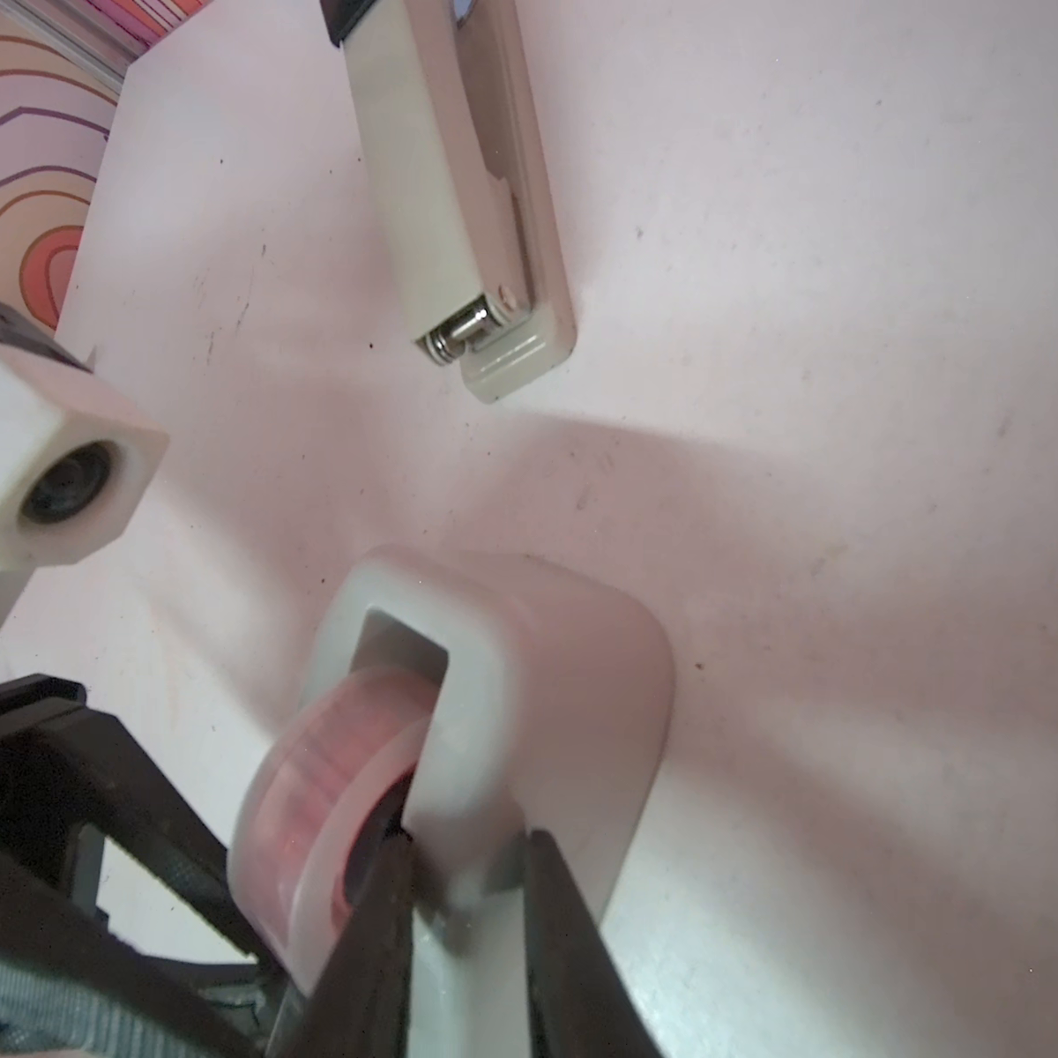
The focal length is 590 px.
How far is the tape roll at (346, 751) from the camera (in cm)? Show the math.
Actual size ≈ 2.2 cm
Edges: (250, 784), (361, 834)
Size in pixels = √((361 − 250)² + (834 − 784)²) = 122 px
Distance = focal length × actual size / size in pixels = 590 × 2.2 / 122 = 10.6 cm
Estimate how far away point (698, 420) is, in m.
0.13
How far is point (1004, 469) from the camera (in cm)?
9.4
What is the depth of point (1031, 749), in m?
0.09
